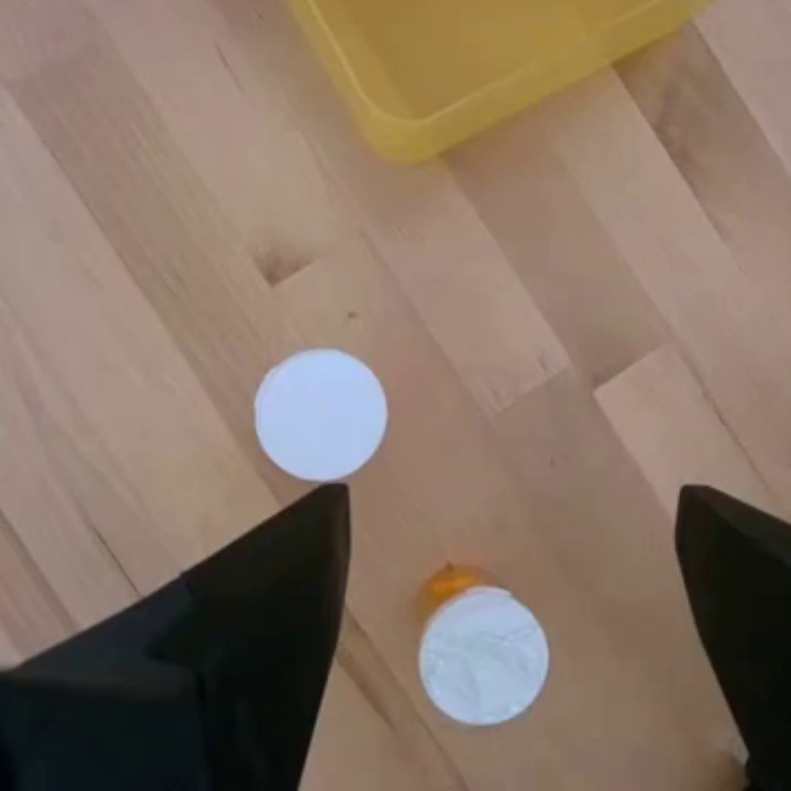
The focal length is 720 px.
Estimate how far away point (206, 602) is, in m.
0.067
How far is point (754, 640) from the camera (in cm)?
8.5
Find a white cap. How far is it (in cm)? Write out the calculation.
Pixel: (484, 658)
Edges: (436, 612), (529, 705)
Span in the image = √((529 - 436)² + (705 - 612)²) = 132 px
Real span ≈ 4.5 cm
Distance from the camera = focal length × real span / span in the image = 720 × 4.5 / 132 = 24.5 cm
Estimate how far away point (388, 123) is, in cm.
26.4
